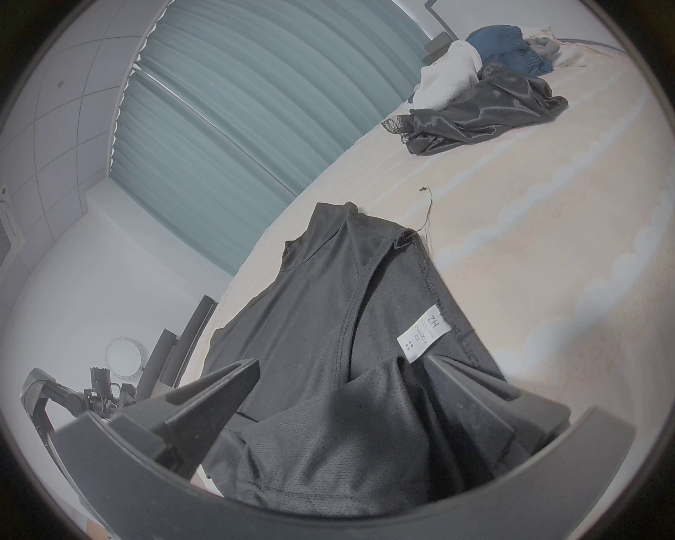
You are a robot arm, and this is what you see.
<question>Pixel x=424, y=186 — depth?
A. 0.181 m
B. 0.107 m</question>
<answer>A</answer>
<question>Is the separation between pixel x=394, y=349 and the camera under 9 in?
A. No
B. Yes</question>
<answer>B</answer>
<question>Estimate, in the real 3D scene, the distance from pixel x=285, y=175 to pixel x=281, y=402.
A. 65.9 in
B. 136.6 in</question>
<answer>A</answer>
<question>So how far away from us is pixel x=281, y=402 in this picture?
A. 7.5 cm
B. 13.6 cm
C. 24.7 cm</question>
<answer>B</answer>
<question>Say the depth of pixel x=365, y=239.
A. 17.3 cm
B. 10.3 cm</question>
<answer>A</answer>
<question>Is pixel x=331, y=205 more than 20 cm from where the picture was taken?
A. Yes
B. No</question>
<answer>A</answer>
